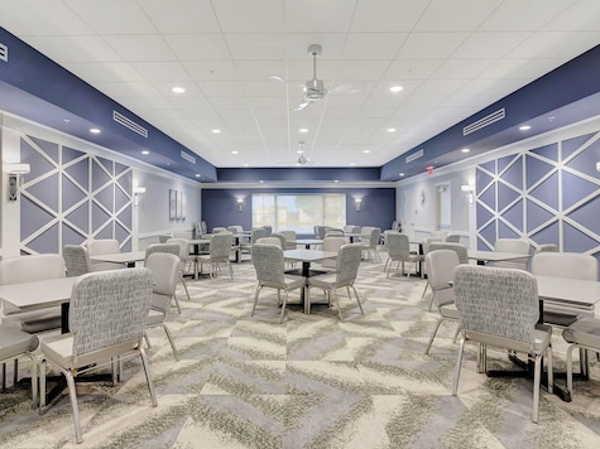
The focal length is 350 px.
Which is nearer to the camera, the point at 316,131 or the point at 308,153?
the point at 316,131

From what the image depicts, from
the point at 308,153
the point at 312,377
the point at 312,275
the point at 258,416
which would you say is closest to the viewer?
the point at 258,416

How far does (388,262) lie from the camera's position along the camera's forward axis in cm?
784

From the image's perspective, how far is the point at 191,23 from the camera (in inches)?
115

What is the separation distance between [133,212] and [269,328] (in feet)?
17.4

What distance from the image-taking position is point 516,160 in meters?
6.44

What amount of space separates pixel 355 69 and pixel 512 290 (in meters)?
2.83

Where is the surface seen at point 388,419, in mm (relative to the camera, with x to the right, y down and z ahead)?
(557, 1242, 2292)

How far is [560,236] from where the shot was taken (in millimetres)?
5433

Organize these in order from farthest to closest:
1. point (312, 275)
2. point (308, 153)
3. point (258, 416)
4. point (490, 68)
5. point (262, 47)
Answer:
1. point (308, 153)
2. point (312, 275)
3. point (490, 68)
4. point (262, 47)
5. point (258, 416)

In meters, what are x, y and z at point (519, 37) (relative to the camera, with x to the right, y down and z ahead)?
(2.01, -1.72, 3.26)

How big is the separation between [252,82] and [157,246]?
8.01 ft

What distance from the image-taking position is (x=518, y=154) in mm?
6369

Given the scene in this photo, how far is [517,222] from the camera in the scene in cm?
644

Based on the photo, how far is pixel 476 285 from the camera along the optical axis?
2402mm

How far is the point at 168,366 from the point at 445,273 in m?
2.72

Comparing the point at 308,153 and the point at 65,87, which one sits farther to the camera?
the point at 308,153

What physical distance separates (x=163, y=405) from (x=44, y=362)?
0.85 meters

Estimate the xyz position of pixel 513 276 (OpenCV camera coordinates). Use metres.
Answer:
(1.33, 0.33, 2.26)

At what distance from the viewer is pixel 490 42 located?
132 inches

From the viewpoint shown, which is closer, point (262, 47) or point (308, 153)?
point (262, 47)

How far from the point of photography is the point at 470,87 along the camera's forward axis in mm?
4598

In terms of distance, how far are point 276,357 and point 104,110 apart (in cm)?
399
